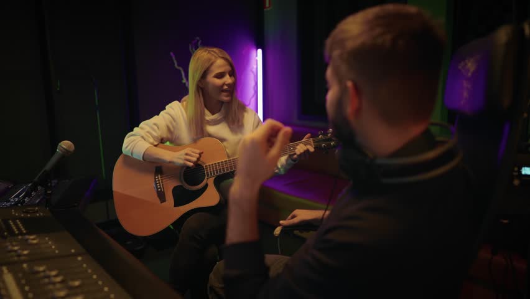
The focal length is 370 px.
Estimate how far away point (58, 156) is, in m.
1.582
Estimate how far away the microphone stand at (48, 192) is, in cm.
154.6
